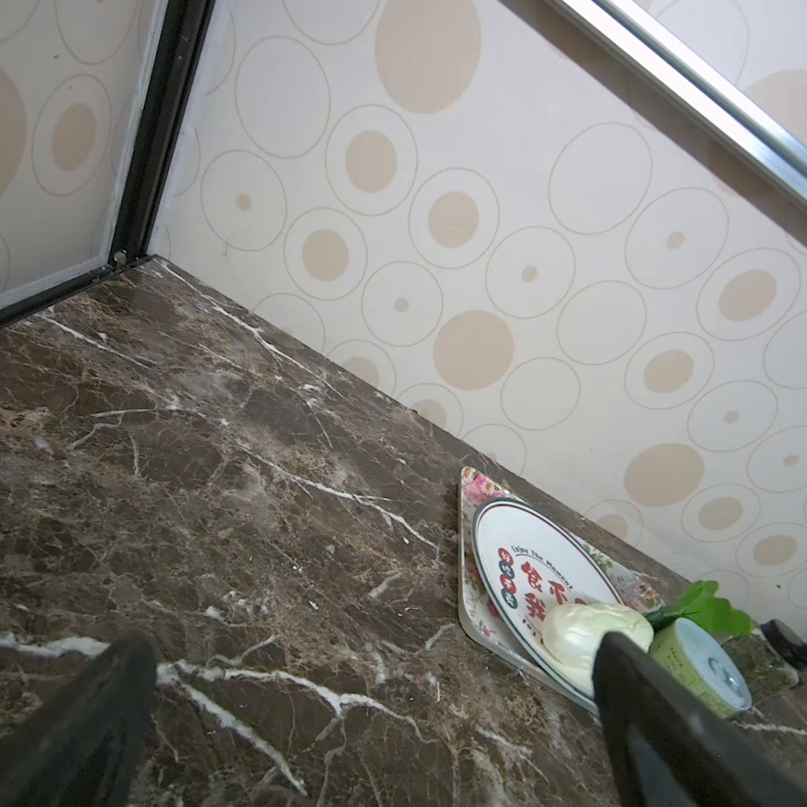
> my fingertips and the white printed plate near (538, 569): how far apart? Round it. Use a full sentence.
The separation between the fingertips and the white printed plate near (538, 569) measures 0.42 m.
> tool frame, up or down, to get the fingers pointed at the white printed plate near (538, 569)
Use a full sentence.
To aim directly at the white printed plate near (538, 569), the end effector must shift, in its own frame, down.
